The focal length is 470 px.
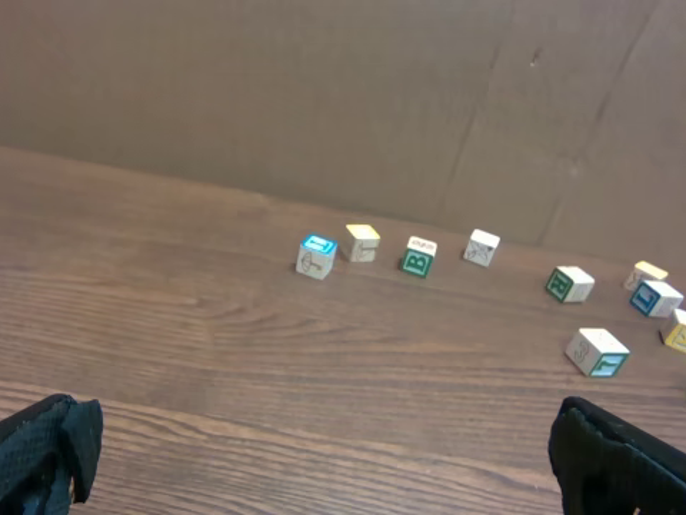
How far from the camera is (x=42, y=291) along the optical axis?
1.177ft

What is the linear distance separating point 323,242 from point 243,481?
25.1 centimetres

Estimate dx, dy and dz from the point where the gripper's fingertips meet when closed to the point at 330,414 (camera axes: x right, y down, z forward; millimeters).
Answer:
(0, 73, 224)

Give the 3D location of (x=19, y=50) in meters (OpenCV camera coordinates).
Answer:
(-0.421, -0.269, 0.568)

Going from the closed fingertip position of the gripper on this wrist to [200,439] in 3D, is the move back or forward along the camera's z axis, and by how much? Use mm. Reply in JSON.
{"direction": "forward", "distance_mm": 182}

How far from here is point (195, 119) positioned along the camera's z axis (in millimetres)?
594

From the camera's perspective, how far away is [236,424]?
0.293m

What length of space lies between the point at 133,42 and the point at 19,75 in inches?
6.95

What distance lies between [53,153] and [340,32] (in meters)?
0.434

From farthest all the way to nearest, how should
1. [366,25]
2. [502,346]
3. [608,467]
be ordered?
1. [366,25]
2. [502,346]
3. [608,467]

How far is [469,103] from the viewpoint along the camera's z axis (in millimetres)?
572

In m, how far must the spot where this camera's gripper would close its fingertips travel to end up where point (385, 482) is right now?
0.216

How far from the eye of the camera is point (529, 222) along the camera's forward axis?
64.8cm

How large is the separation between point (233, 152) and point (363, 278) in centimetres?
26.5

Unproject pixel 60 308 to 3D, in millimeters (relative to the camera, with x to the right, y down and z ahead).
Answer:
(-222, 40, 347)

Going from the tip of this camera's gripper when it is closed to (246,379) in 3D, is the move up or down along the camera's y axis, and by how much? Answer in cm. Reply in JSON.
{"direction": "down", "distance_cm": 5.3}

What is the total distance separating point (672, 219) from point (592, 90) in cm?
22.0

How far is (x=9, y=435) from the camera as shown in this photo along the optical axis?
2.86 inches

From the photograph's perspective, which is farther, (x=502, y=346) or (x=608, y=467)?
(x=502, y=346)

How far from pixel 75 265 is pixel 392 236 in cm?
35.7

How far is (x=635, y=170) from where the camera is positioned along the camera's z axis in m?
0.613

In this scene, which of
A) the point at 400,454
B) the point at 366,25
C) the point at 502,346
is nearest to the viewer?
the point at 400,454

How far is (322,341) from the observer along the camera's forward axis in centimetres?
38.3

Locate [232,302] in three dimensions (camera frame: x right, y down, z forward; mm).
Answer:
(-97, 39, 401)

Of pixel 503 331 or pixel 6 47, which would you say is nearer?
pixel 503 331

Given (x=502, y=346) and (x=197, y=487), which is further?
(x=502, y=346)

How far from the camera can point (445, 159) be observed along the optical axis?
1.988ft
